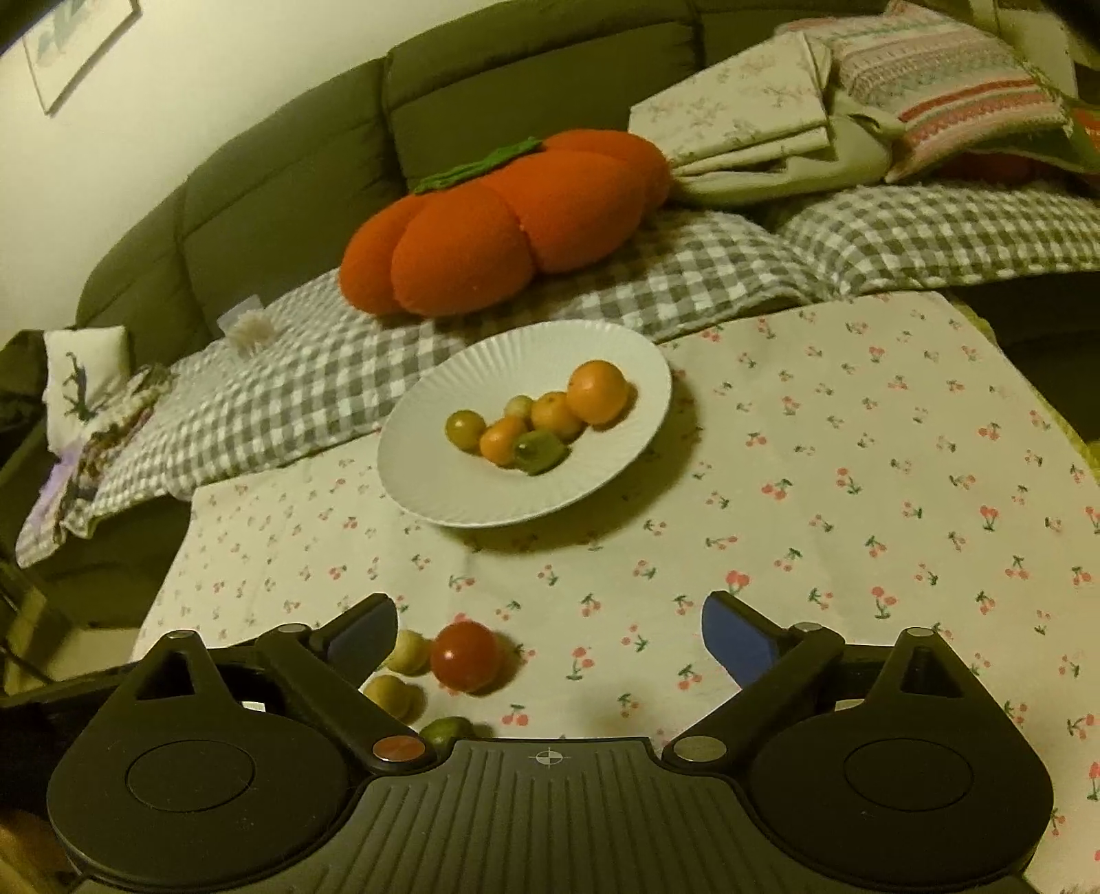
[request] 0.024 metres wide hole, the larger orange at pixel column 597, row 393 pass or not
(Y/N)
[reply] N
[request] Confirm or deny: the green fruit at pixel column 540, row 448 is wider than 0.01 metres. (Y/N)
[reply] Y
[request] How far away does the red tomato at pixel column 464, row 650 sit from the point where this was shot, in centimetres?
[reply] about 23.5 centimetres
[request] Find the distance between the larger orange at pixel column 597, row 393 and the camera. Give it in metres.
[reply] about 0.315 metres
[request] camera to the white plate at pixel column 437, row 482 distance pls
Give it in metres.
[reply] about 0.335 metres
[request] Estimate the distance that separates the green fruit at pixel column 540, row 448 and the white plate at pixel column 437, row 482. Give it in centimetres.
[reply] about 7.3 centimetres
